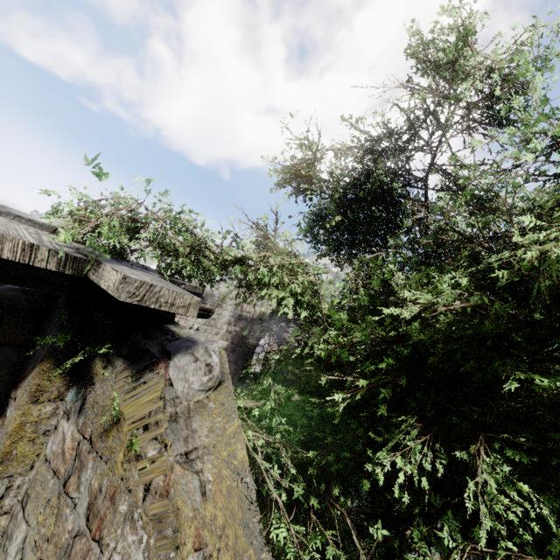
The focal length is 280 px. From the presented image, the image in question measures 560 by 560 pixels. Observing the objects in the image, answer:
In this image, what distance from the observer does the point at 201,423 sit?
2303 mm

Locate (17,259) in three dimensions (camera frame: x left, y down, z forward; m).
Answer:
(1.69, -0.13, 1.81)

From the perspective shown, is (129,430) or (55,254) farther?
(129,430)

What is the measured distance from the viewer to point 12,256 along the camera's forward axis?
1787mm

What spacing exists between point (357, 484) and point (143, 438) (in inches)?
132

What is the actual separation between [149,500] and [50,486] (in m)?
1.48

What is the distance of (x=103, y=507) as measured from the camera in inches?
85.8

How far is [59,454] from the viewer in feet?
9.05

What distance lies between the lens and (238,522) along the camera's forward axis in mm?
1940

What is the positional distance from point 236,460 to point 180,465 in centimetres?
45

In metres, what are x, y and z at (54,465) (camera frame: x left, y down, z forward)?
(2.19, 1.81, 2.72)

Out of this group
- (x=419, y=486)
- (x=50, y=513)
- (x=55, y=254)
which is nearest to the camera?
(x=55, y=254)

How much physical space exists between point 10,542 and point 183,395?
2.29 metres

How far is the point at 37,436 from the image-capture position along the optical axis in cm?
288

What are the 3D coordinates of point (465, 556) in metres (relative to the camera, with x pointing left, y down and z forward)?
(-1.53, 2.28, 2.31)

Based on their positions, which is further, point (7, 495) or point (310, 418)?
point (310, 418)

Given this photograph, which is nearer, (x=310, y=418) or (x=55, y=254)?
(x=55, y=254)

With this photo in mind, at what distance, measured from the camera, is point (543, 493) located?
2395mm

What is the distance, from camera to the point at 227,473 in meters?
2.11

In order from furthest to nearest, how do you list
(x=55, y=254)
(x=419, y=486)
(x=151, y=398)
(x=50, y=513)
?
(x=419, y=486) → (x=50, y=513) → (x=151, y=398) → (x=55, y=254)

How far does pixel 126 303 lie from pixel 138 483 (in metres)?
1.47

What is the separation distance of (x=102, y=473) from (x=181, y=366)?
1.00 metres

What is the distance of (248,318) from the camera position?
45.3 feet
